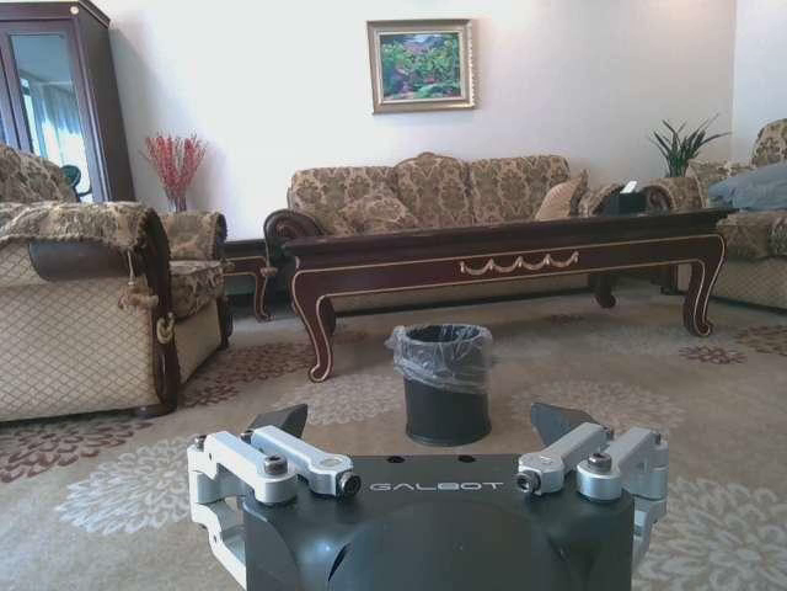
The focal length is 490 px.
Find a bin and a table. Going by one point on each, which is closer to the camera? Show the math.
Bin: pixel (443, 385), depth ≈ 114.4 cm
Table: pixel (517, 246), depth ≈ 178.0 cm
Compare the depths: 114.4 < 178.0
Closer: bin
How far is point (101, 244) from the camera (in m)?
1.289
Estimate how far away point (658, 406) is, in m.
1.319
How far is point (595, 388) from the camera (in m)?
1.489
